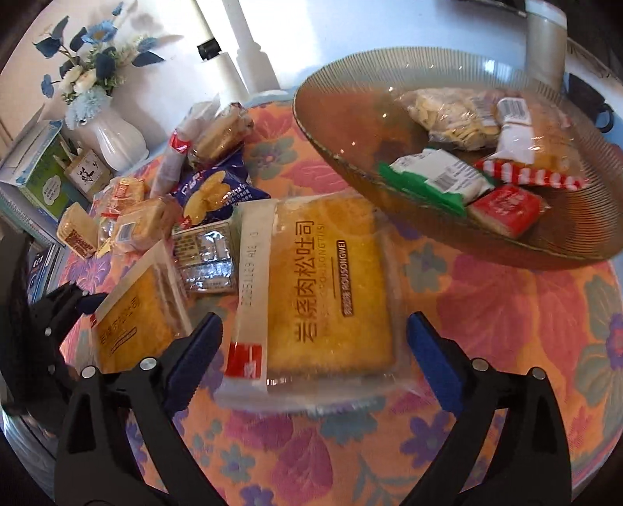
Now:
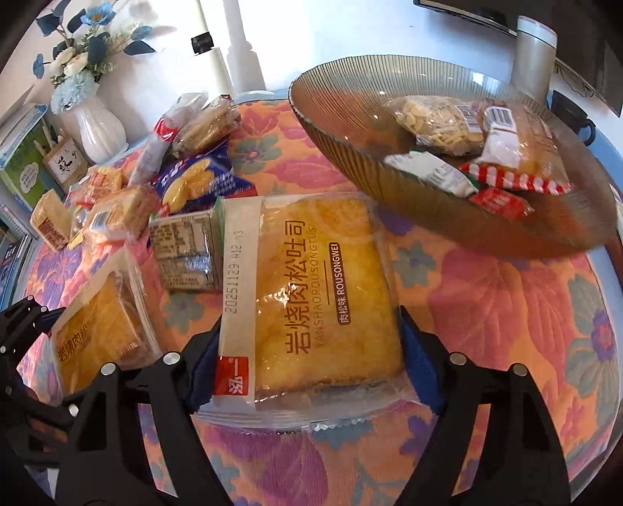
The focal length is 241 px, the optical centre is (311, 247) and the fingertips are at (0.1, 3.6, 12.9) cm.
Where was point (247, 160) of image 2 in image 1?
[263, 164]
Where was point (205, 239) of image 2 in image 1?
[226, 245]
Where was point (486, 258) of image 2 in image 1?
[498, 265]
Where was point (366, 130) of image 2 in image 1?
[378, 129]
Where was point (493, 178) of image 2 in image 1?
[508, 175]
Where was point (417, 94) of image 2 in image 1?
[428, 87]
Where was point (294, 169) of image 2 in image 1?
[310, 172]
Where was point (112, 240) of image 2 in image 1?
[139, 250]
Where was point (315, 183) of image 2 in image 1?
[331, 186]
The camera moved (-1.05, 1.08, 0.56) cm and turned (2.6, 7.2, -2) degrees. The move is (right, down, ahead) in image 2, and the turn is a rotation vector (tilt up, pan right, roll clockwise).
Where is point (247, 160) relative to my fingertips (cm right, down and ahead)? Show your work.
Same point in image 1: (263, 164)
Lens distortion: too large to triangulate
Estimated depth ~ 22.0 cm
Right of the camera ~ -6.3 cm
Down from the camera ~ -8.6 cm
Offset = (right, down, depth) - fingertips = (-6.3, -8.6, 22.0) - (0.1, 3.6, 12.9) = (-6.4, -12.2, 9.1) cm
Between the fingers? no
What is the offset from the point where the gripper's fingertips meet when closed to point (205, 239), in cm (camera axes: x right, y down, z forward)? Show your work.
Same point in image 1: (226, 245)
Lens distortion: small
Without the rotation = (226, 245) rotated by (-2.6, -7.2, 2) degrees = (190, 252)
Parallax in x = 190 - 205 = -15 px
Pixels from centre = 190 - 311 = -121 px
Depth = (focal length * move right - pixels from centre * move ahead) / parallax = (241 * (-1.05) - (-121) * 0.56) / (-15) = (-253.05 - (-67.76)) / (-15) = -185.29 / (-15) = 12.4 cm
Right of the camera ~ -5.9 cm
Down from the camera ~ -0.4 cm
Offset = (right, down, depth) - fingertips = (-5.9, -0.4, 12.4) - (0.1, 3.6, 12.9) = (-6.0, -4.0, -0.5) cm
Between the fingers? no
